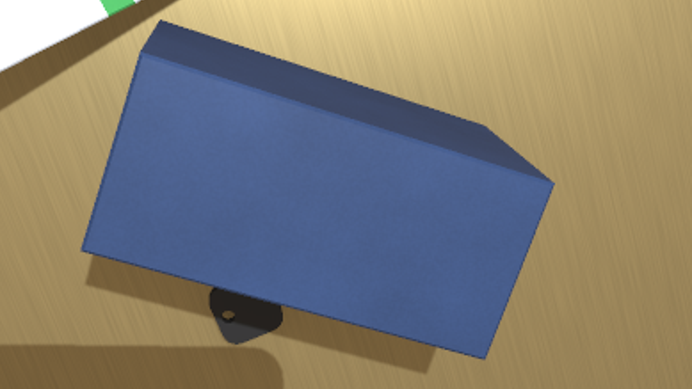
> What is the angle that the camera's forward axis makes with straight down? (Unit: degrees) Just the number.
17
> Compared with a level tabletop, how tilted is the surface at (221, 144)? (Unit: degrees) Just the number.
0
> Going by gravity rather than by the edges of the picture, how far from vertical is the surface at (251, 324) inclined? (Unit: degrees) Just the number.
90
